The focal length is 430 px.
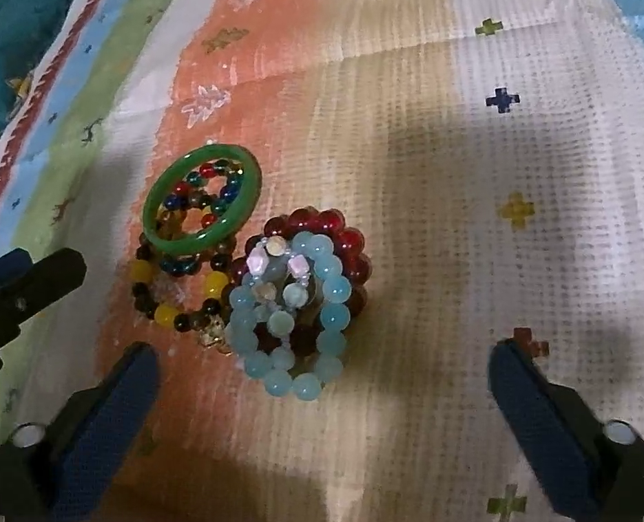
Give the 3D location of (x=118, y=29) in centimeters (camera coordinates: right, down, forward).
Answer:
(-25.1, -27.7, 41.7)

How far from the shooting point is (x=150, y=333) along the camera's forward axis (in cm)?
22.2

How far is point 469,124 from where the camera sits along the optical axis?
7.25 inches

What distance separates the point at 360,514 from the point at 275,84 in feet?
0.79

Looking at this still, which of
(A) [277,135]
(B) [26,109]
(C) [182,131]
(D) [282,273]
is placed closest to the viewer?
(D) [282,273]

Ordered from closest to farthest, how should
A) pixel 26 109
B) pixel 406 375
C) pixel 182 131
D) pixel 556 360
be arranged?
pixel 556 360
pixel 406 375
pixel 182 131
pixel 26 109

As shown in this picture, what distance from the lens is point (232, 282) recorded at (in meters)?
0.21

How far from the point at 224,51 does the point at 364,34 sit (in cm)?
11.8

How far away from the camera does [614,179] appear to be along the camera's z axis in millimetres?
145

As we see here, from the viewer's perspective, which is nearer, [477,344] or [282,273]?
[477,344]

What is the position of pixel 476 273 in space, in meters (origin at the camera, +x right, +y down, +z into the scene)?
(0.062, 0.005, 0.162)

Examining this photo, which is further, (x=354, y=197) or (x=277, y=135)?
(x=277, y=135)

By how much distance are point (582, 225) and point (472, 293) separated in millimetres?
54

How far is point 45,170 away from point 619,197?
1.542 ft

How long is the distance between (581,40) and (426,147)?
0.353 ft

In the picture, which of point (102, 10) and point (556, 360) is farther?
point (102, 10)

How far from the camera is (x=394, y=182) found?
0.19 m

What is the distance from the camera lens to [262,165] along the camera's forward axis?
230mm

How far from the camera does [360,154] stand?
0.673 feet

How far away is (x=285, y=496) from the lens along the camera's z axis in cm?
16.2

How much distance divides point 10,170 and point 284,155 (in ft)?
1.39

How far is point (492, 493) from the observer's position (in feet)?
0.41

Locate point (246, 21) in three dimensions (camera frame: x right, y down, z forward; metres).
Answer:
(-0.061, -0.190, 0.296)
